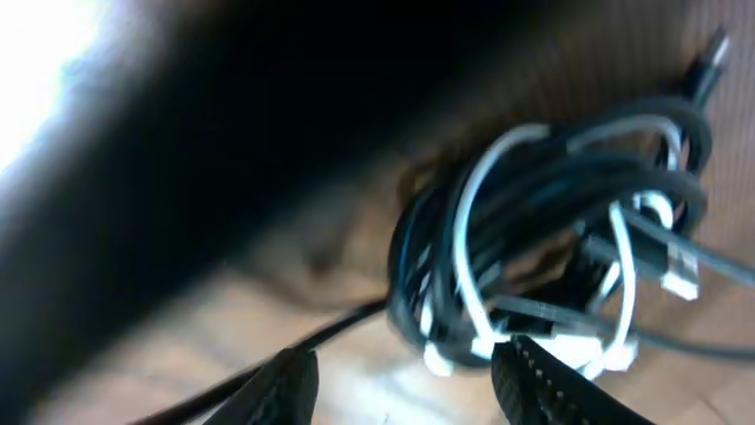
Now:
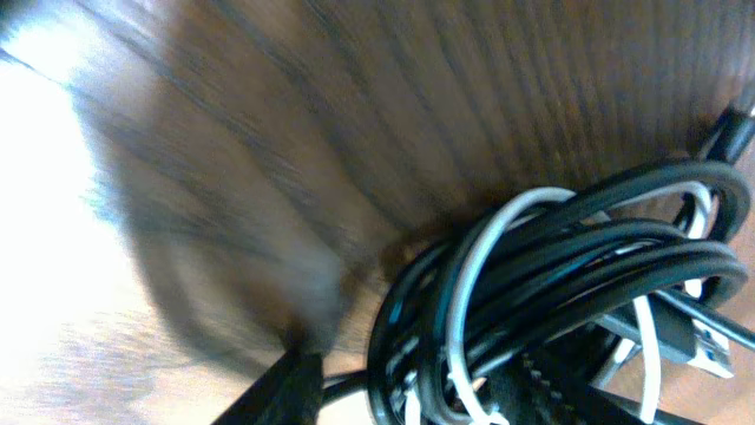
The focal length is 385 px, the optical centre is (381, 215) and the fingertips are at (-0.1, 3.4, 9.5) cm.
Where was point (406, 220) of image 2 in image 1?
[416, 155]
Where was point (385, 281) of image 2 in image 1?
[399, 207]
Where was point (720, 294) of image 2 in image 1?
[690, 223]
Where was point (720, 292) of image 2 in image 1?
[690, 221]
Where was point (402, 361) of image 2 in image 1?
[418, 271]
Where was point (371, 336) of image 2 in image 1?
[388, 261]
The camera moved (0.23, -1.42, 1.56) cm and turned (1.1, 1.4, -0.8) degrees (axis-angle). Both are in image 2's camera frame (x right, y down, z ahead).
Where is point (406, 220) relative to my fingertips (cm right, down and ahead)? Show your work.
In image 1: (416, 155)
Lens distortion: small
With the camera's turn undone = (416, 155) rotated by (-1.1, -1.4, 0.8) degrees = (407, 163)
Parallax in y = 163 - 220 = -57 px
Pixels from centre = 163 - 215 = -52 px
Depth = (focal length · move down - pixels from centre · move ahead) / parallax = (385 · (-1.42) - (-52) · 1.56) / (-57) = (-546.7 - (-81.12)) / (-57) = -465.58 / (-57) = 8.2 cm
Right of the camera = (x - centre x) · depth / focal length = (406 - 381) · 8.2 / 385 = 0.5 cm
Down from the camera = (y - centre y) · depth / focal length = (220 - 215) · 8.2 / 385 = 0.1 cm
From the fingertips = (right, down, depth) - fingertips = (0.5, 0.1, 8.2) - (-0.1, 3.4, 9.5) = (0.6, -3.3, -1.3) cm
Would the fingertips close on that exact spot? no
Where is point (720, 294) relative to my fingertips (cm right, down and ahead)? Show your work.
In image 1: (690, 223)
Lens distortion: small
With the camera's turn undone = (690, 223) rotated by (-1.1, -1.4, 0.8) degrees = (675, 234)
Parallax in y = 234 - 294 = -60 px
Pixels from centre = 234 - 215 = 19 px
Depth = (focal length · move down - pixels from centre · move ahead) / parallax = (385 · (-1.42) - 19 · 1.56) / (-60) = (-546.7 - 29.64) / (-60) = -576.34 / (-60) = 9.6 cm
Right of the camera = (x - centre x) · depth / focal length = (720 - 381) · 9.6 / 385 = 8.5 cm
Down from the camera = (y - centre y) · depth / focal length = (294 - 215) · 9.6 / 385 = 2.0 cm
From the fingertips = (right, down, depth) - fingertips = (8.5, 2.0, 9.6) - (-0.1, 3.4, 9.5) = (8.6, -1.4, 0.1) cm
Would the fingertips close on that exact spot? no
